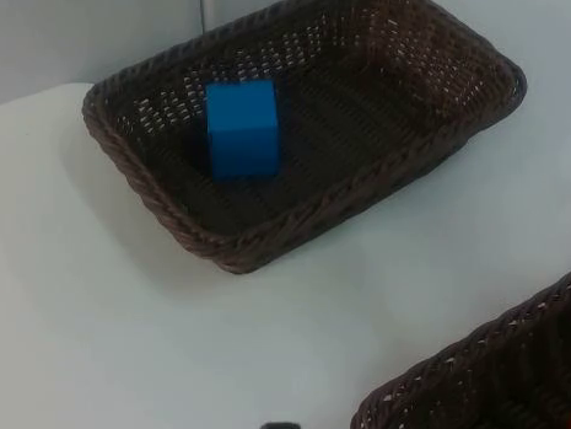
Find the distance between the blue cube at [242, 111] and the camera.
Approximately 53.8 centimetres.

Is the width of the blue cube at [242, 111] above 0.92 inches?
Yes.

